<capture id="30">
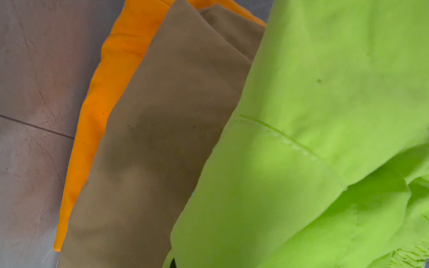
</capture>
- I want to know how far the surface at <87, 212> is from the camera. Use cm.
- Somewhere near 16.5 centimeters.
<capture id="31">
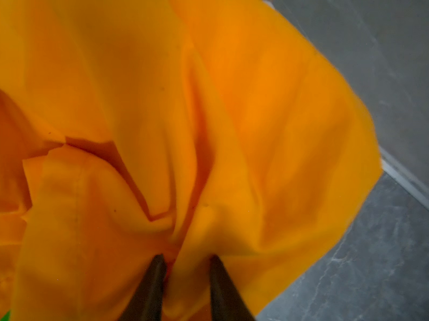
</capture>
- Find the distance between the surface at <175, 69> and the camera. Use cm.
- Its depth is about 7.2 centimeters.
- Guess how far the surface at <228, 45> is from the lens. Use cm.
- It's about 8.2 centimeters away.
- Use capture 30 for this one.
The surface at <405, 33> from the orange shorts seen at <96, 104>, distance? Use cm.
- That's roughly 22.3 centimeters.
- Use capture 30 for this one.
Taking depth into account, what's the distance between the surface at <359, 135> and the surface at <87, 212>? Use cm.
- Approximately 18.4 centimeters.
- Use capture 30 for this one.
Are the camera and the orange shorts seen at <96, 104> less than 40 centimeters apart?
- Yes
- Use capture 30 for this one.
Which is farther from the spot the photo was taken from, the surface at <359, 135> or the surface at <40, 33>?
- The surface at <40, 33>, by depth.
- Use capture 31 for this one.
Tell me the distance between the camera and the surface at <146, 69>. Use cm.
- The surface at <146, 69> sits about 6.9 centimeters away.
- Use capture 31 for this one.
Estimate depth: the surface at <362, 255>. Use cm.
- Looks like 22.3 centimeters.
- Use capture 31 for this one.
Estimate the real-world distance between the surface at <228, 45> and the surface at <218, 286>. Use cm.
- Looks like 9.4 centimeters.
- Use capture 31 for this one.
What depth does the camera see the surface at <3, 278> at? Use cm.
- Looks like 8.5 centimeters.
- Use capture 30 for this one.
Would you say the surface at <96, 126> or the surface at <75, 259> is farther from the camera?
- My answer is the surface at <96, 126>.
